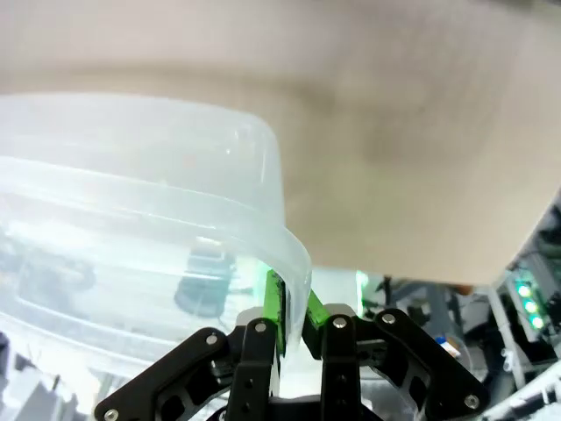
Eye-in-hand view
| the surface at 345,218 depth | 28.3 centimetres |
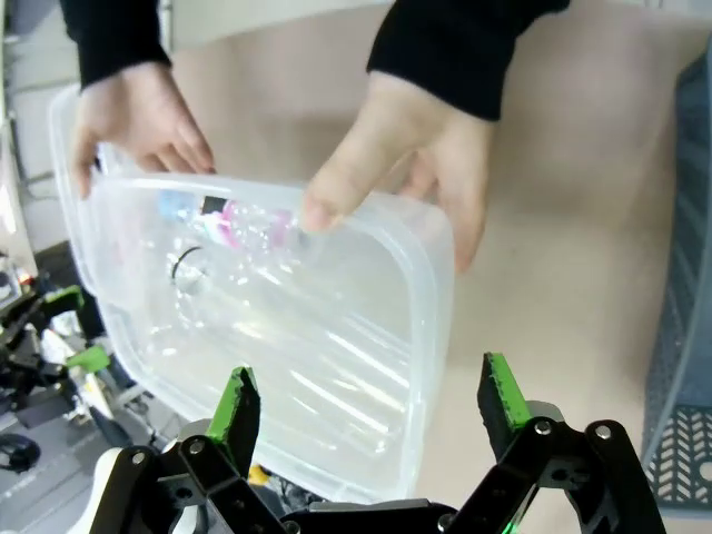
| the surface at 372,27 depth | 31.5 centimetres |
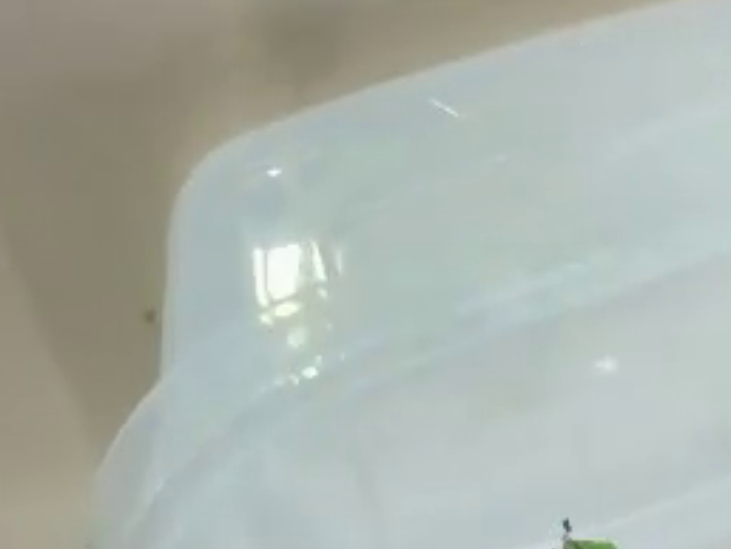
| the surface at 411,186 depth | 20.2 centimetres |
